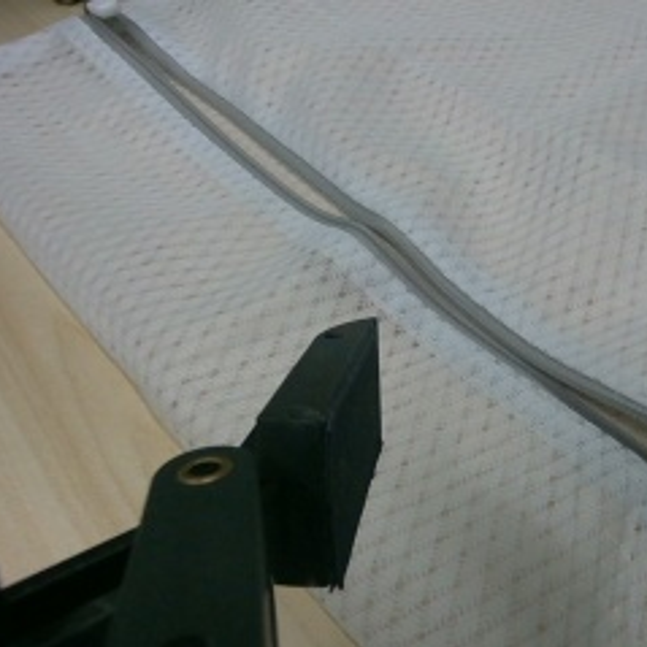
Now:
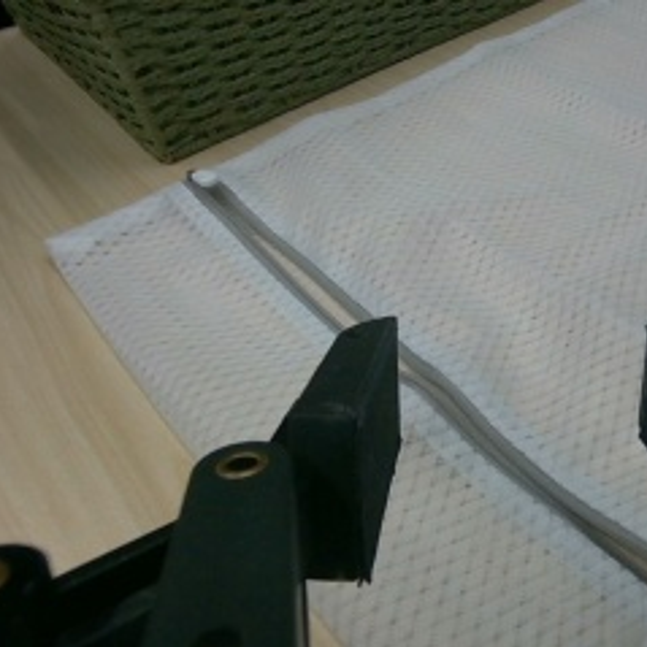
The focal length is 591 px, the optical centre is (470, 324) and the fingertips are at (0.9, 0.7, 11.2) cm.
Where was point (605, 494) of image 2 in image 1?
[583, 349]
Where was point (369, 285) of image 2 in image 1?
[303, 126]
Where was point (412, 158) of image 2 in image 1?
out of view
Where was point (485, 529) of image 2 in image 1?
[436, 392]
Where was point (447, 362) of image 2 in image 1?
[393, 206]
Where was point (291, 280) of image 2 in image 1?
[210, 126]
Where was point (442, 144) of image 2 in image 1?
out of view
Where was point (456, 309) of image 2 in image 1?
[406, 152]
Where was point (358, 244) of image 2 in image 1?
[291, 82]
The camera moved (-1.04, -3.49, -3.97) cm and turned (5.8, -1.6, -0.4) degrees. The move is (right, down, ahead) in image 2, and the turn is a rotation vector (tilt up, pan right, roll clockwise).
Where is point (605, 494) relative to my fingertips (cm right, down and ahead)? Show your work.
Match in image 1: (583, 349)
Lens distortion: small
Without the rotation = (583, 349) rotated by (-5.8, 1.6, 0.4) degrees = (601, 411)
Parallax in y = 411 − 494 = -83 px
Pixels from centre = 411 − 324 = 87 px
Depth = (focal length × move down − pixels from centre × move ahead) ÷ parallax = (591 × (-3.49) − 87 × (-3.97)) ÷ (-83) = (-2062.59 − (-345.39)) ÷ (-83) = -1717.2 ÷ (-83) = 20.7 cm
Right of the camera = (x − centre x) × depth ÷ focal length = (605 − 470) × 20.7 ÷ 591 = 4.7 cm
Down from the camera = (y − centre y) × depth ÷ focal length = (494 − 324) × 20.7 ÷ 591 = 6.0 cm
Offset = (right, down, depth) − fingertips = (4.7, 6.0, 20.7) − (0.9, 0.7, 11.2) = (3.8, 5.3, 9.5) cm
Between the fingers? no
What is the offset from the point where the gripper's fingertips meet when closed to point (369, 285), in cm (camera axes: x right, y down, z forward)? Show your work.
Match in image 1: (303, 126)
Lens distortion: small
Without the rotation = (303, 126) rotated by (-5.8, 1.6, 0.4) degrees = (326, 191)
Parallax in y = 191 − 285 = -94 px
Pixels from centre = 191 − 324 = -133 px
Depth = (focal length × move down − pixels from centre × move ahead) ÷ parallax = (591 × (-3.49) − (-133) × (-3.97)) ÷ (-94) = (-2062.59 − 528.01) ÷ (-94) = -2590.6 ÷ (-94) = 27.6 cm
Right of the camera = (x − centre x) × depth ÷ focal length = (369 − 470) × 27.6 ÷ 591 = -4.7 cm
Down from the camera = (y − centre y) × depth ÷ focal length = (285 − 324) × 27.6 ÷ 591 = -1.8 cm
Offset = (right, down, depth) − fingertips = (-4.7, -1.8, 27.6) − (0.9, 0.7, 11.2) = (-5.6, -2.5, 16.4) cm
Between the fingers? no
